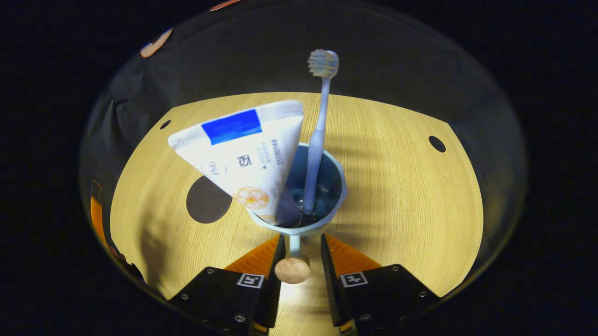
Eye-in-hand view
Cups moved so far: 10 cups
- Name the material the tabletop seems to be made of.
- Light wood or wood laminate
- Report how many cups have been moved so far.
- So far, 10 cups have been moved.
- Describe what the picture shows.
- A gripper is at the handle of a blue cup holding a toothbrush and a white tube with a blue patch, on a light wood-look table.
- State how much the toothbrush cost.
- Can't tell from the photo
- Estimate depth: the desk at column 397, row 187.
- 20.1 centimetres.
